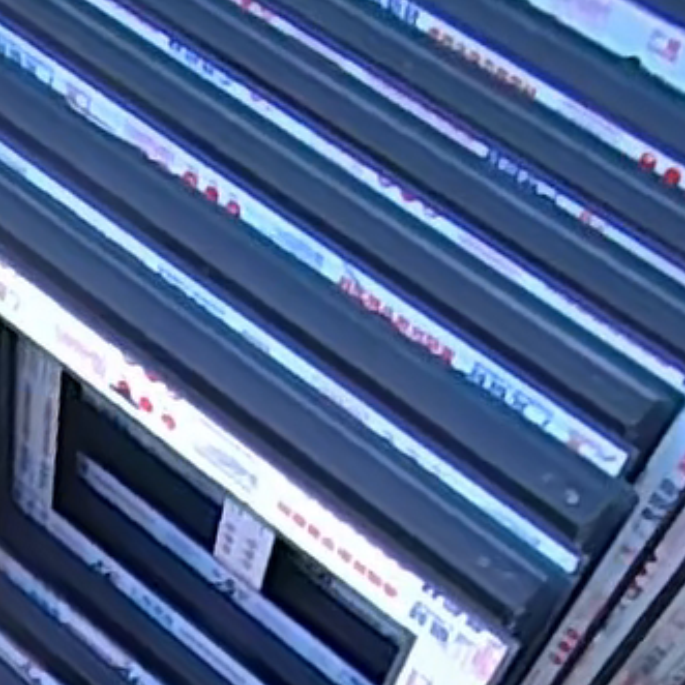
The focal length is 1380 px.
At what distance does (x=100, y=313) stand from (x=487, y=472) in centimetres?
27.7

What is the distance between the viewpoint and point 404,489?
860 mm

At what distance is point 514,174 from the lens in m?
0.975

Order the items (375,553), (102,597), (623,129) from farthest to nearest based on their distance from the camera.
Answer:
(102,597)
(623,129)
(375,553)

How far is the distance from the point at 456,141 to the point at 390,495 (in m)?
0.270

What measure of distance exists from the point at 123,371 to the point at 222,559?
2.064 feet

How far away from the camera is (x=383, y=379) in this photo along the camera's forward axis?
902 mm

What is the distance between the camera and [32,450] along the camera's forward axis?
57.56 inches

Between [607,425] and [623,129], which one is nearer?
[607,425]

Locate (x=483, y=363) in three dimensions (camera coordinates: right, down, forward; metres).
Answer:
(0.090, 0.014, 0.903)

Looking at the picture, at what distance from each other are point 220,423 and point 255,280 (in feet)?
0.358

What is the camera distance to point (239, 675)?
145.4 cm

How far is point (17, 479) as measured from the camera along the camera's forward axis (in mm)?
1479

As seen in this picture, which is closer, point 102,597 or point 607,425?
point 607,425

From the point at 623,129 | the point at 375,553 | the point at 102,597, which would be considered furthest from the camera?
the point at 102,597

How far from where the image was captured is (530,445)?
0.883m

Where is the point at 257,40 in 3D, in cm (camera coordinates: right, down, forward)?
(-6.4, -22.0, 104.0)

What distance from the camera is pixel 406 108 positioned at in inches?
39.40

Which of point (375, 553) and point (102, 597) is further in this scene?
point (102, 597)

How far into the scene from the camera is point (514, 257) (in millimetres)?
932

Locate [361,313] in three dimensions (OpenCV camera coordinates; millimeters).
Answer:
(12, -18, 918)

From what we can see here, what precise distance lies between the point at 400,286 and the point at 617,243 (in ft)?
0.487

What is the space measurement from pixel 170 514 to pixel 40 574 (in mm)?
164
